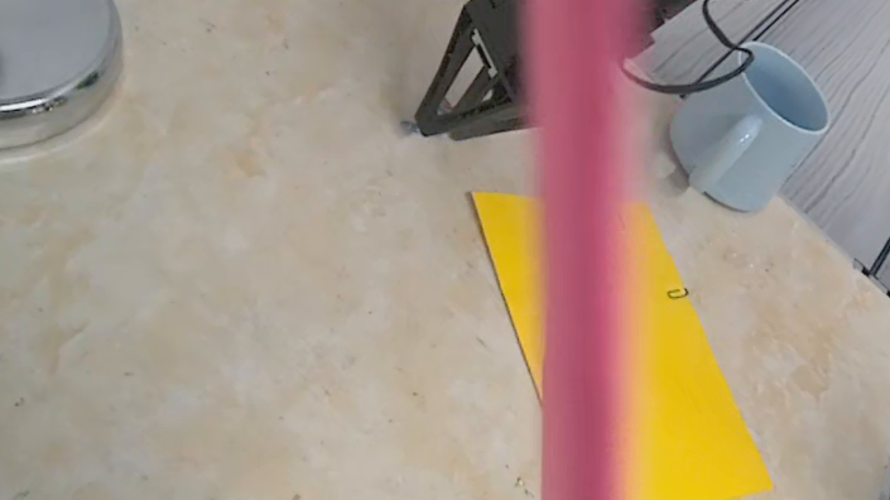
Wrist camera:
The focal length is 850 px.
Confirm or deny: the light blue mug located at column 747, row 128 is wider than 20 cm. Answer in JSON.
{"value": false}
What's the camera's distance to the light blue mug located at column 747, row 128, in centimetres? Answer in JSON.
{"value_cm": 61.0}
